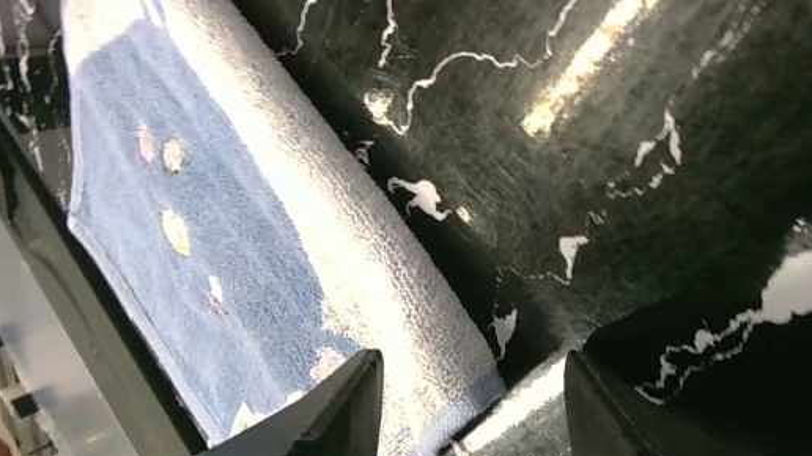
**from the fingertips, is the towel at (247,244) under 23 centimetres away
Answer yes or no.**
yes

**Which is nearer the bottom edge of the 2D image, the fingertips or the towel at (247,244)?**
the fingertips

